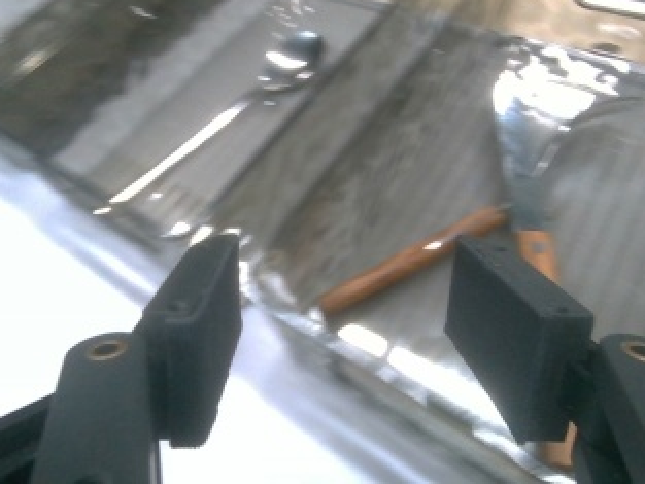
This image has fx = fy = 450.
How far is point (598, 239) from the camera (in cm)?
21.8
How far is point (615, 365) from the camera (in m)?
0.063
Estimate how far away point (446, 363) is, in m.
0.197
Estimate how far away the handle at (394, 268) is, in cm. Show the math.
Physical span ≈ 10.6 cm
Opposite edges: (320, 308), (503, 210)
Apparent span = √((503 − 320)² + (308 − 210)²) = 208 px
Distance = focal length × physical span / apparent span = 450 × 10.6 / 208 = 22.9 cm
